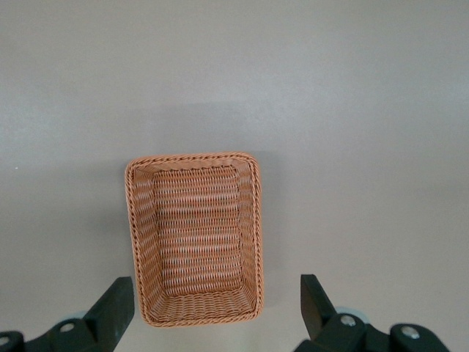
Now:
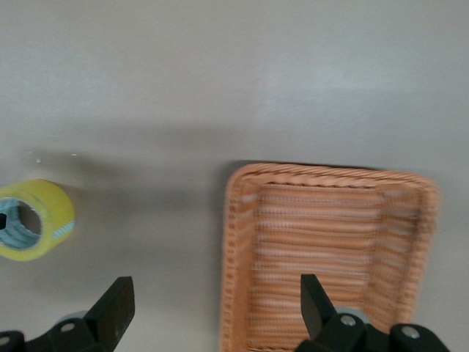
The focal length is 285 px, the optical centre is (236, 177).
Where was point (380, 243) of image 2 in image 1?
[242, 204]
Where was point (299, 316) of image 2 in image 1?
[198, 267]
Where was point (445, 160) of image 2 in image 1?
[273, 143]
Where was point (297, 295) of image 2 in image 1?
[194, 251]
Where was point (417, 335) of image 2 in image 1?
on the gripper
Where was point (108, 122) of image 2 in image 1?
[40, 142]
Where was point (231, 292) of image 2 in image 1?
[139, 250]
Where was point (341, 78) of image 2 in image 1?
[195, 97]
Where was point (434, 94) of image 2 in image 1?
[257, 101]
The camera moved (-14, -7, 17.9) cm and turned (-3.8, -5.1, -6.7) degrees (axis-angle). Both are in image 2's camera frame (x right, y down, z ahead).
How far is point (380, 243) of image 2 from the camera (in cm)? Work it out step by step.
Match in image 1: (242, 204)
Lens distortion: small
With the camera's turn undone = (242, 204) rotated by (3.8, 5.1, 6.7) degrees = (265, 187)
Parallax in x = 265 - 380 = -115 px
Pixels from centre = 265 - 236 = 29 px
Depth = (focal length · move right - pixels from centre · move ahead) / parallax = (285 · (-14) - 29 · 17.9) / (-115) = (-3990 - 519.1) / (-115) = -4509.1 / (-115) = 39.2 cm
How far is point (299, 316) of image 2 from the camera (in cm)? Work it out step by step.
Match in image 1: (198, 267)
Lens distortion: small
With the camera's turn undone = (198, 267) rotated by (3.8, 5.1, 6.7) degrees = (215, 243)
Parallax in x = 215 - 299 = -84 px
Pixels from centre = 215 - 236 = -21 px
Depth = (focal length · move right - pixels from centre · move ahead) / parallax = (285 · (-14) - (-21) · 17.9) / (-84) = (-3990 - (-375.9)) / (-84) = -3614.1 / (-84) = 43.0 cm
